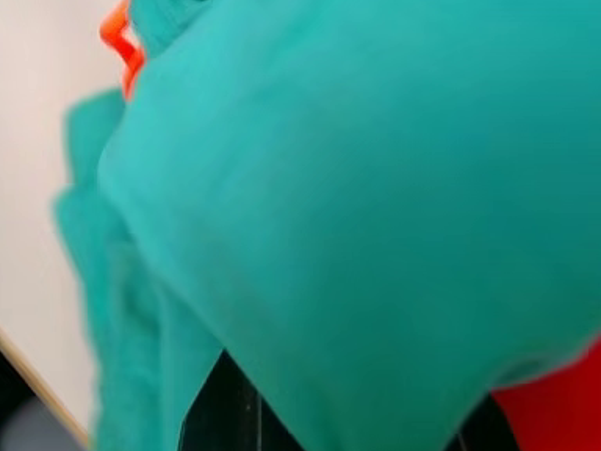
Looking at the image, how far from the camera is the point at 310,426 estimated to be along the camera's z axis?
0.214ft

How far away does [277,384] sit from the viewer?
67 millimetres

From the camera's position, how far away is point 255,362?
0.224ft

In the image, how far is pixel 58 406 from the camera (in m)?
0.227

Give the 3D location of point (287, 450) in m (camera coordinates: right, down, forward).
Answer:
(-0.001, 0.023, 0.063)

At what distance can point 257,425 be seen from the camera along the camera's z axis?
0.064m

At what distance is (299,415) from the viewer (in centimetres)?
6.6

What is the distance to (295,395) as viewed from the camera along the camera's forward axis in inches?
2.62

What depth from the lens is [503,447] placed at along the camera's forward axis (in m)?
0.066

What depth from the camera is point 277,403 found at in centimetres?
6.6
